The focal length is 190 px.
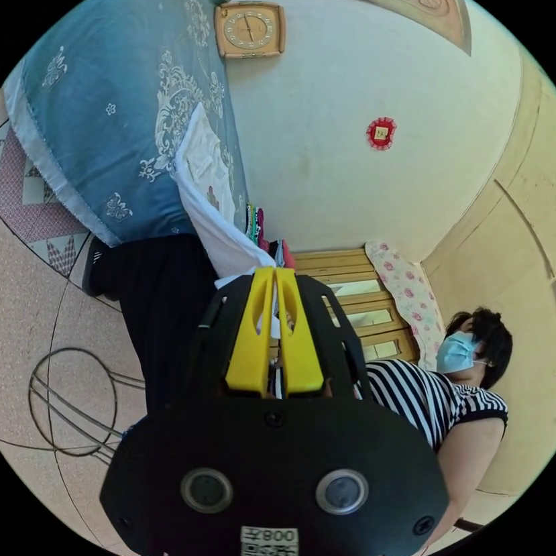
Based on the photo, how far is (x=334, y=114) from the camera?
1.02 meters

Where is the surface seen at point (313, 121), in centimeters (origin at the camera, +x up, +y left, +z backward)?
(113.8, -26.5, -108.0)

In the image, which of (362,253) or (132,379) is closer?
(132,379)

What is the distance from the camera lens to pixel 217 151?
0.68 metres

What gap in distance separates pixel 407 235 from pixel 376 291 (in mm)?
992

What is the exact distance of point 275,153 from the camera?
4.253ft

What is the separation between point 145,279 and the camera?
1.397ft

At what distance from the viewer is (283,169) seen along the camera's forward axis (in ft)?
4.68

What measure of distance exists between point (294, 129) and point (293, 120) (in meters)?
0.08

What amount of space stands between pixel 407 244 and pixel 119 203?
3205mm

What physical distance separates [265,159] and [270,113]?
388mm

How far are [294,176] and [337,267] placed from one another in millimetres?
1252

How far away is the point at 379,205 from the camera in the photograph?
1.81 m

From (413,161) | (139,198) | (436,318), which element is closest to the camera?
(139,198)

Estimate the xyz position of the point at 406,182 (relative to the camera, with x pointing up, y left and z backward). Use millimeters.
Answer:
(978, -1339, -1533)

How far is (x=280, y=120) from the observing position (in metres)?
1.06

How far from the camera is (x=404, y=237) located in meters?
2.31

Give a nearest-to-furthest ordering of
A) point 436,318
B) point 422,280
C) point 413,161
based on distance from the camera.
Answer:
point 413,161
point 436,318
point 422,280

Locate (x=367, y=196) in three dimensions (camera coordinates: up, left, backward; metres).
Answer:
(0.834, -0.932, -1.715)

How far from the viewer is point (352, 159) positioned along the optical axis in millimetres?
1361

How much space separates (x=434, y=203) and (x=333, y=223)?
1.38 m

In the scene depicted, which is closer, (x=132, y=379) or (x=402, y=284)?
(x=132, y=379)
